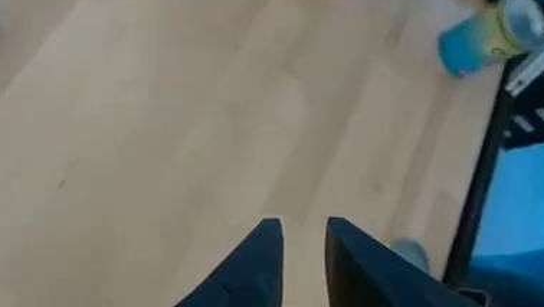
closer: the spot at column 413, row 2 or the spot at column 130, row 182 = the spot at column 130, row 182
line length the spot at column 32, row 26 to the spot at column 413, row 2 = 44.7 centimeters
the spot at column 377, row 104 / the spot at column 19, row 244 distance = 38.6 centimeters
